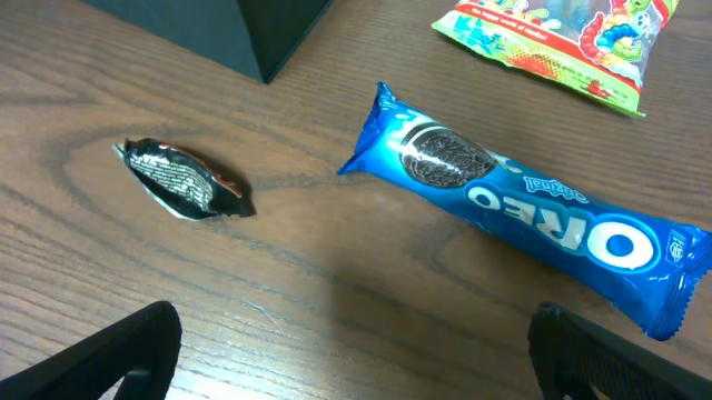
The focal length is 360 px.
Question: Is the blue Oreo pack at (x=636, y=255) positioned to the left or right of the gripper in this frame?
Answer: Right

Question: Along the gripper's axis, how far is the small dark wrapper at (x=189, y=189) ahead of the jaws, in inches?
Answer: 4.0 in

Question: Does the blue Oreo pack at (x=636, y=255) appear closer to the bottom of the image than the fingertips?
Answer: No

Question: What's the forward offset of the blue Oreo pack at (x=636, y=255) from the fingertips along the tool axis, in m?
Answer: 0.066 m

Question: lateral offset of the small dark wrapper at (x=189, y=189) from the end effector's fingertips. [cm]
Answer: 8.7 cm left

